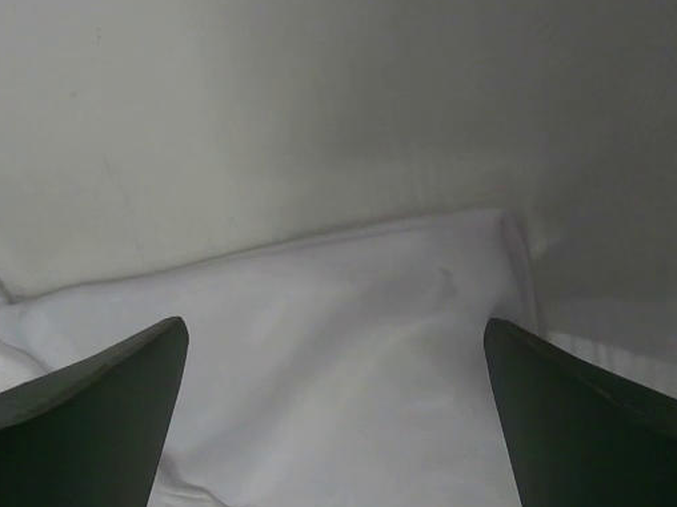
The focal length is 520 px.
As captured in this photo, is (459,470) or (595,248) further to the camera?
(459,470)

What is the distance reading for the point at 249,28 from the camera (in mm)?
182

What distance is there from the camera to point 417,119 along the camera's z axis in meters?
0.162

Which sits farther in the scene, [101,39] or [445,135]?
[101,39]

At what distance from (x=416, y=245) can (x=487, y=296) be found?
28 millimetres

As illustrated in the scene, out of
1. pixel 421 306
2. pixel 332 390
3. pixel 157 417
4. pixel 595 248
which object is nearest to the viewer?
pixel 157 417

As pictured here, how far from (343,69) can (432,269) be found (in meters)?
0.072

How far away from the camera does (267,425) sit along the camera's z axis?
0.832 ft

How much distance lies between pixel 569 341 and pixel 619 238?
0.118 feet

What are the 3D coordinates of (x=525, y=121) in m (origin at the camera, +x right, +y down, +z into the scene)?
(0.052, -0.037, 0.145)

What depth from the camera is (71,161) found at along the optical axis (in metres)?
0.271

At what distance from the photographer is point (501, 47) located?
5.53 inches

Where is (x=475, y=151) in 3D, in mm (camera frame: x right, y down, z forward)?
(41, -31, 155)

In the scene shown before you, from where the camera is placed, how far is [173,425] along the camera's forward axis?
4.63 inches

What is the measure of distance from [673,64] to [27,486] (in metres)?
0.150

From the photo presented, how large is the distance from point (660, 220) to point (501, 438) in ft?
0.237

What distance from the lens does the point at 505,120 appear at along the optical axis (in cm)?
14.8

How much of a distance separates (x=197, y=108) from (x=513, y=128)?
12.6cm

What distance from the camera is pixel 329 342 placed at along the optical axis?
0.210m

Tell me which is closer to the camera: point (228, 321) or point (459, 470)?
point (459, 470)

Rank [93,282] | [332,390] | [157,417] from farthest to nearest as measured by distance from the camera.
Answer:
[93,282], [332,390], [157,417]

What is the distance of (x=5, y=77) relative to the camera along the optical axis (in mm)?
268

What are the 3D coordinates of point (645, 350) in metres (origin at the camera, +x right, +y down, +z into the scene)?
(0.089, 0.028, 0.149)
